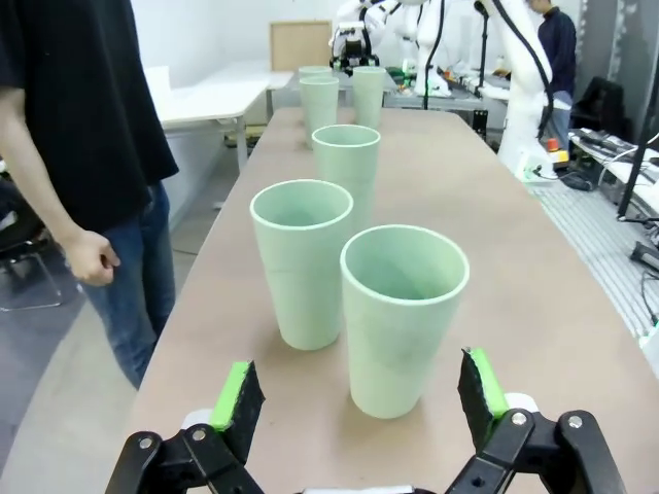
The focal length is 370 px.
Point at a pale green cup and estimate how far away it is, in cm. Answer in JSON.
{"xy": [406, 273], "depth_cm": 30.0}
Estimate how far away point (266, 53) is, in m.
3.262
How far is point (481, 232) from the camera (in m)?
0.574
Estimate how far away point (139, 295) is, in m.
0.810
